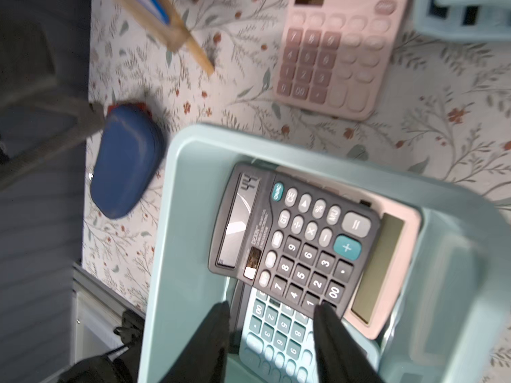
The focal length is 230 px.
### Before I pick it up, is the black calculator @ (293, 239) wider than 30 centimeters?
no

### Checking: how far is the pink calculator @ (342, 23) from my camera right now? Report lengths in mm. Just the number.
232

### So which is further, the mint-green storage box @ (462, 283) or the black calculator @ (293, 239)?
black calculator

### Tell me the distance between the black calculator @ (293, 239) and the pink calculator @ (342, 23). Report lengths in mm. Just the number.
210

